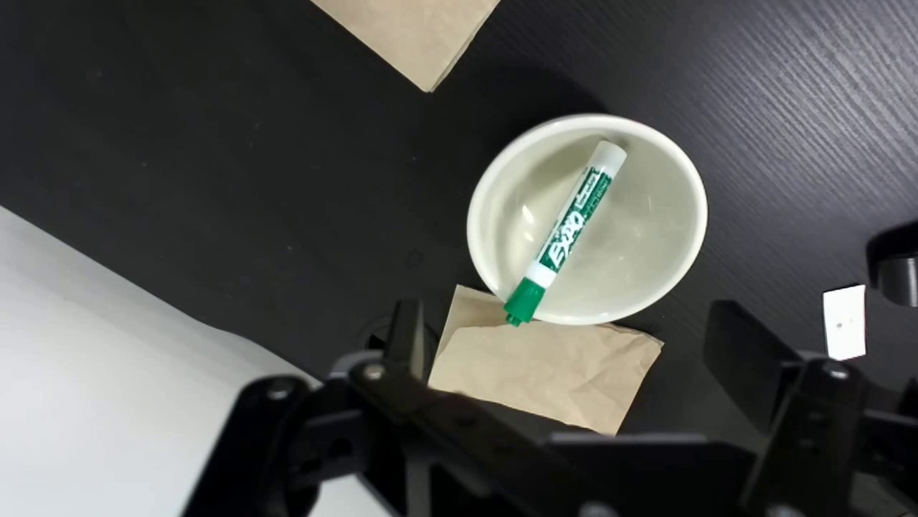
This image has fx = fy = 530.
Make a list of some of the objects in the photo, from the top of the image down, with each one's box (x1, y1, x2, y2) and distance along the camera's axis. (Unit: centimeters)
1. white bowl: [467, 114, 708, 325], 32.7 cm
2. green expo marker: [504, 141, 627, 326], 29.5 cm
3. white paper tag: [823, 285, 866, 360], 37.7 cm
4. brown paper napkin: [429, 286, 662, 434], 41.2 cm

